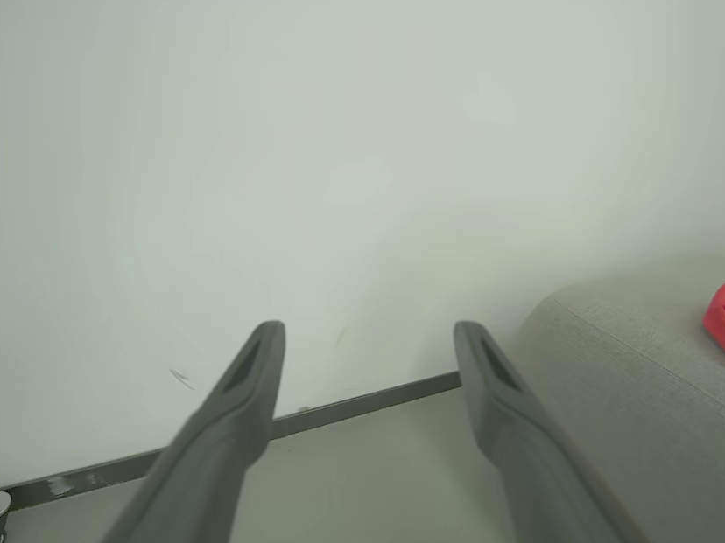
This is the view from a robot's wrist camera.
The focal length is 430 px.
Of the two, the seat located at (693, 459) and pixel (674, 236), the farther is pixel (674, 236).
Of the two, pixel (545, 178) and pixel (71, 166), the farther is pixel (545, 178).
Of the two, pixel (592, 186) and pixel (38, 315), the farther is pixel (592, 186).
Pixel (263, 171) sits 23 inches from the camera.
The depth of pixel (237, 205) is 23 inches.
